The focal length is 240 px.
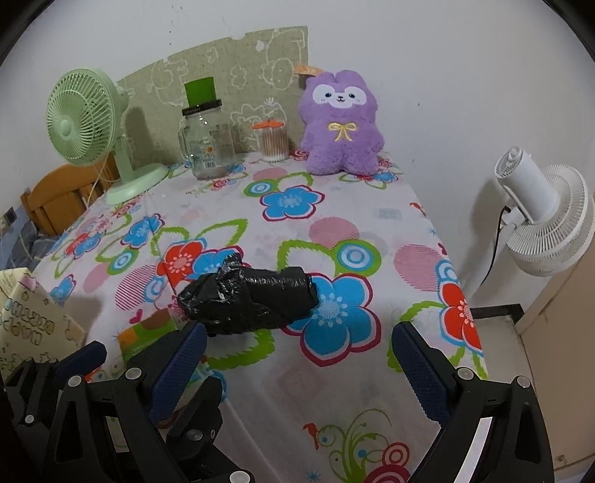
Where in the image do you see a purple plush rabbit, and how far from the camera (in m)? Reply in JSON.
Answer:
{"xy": [340, 124], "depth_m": 0.337}

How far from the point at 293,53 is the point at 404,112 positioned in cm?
25.8

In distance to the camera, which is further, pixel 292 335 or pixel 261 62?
pixel 261 62

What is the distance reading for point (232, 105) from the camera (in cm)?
44.5

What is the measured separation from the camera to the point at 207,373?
139mm

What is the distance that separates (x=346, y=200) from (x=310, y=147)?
126 millimetres

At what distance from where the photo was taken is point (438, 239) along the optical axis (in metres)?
0.236

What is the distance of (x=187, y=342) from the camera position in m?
0.087

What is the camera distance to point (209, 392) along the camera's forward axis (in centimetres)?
9.5

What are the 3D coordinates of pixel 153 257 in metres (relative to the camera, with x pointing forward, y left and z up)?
(0.245, 0.171, -0.016)

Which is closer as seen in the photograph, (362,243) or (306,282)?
(306,282)

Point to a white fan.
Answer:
(547, 221)

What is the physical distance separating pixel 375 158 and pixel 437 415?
0.370 metres

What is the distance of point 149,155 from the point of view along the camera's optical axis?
0.524 m

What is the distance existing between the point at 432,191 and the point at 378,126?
214 millimetres

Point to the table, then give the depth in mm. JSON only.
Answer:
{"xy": [284, 385], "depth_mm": 132}

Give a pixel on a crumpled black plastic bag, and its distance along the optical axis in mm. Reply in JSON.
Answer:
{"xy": [246, 301], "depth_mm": 154}

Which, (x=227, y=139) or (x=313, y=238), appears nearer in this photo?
(x=313, y=238)

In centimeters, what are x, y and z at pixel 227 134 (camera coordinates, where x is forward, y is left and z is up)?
(38.5, 12.6, 19.5)

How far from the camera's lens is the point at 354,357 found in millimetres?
144

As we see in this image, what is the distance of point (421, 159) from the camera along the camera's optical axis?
0.472m
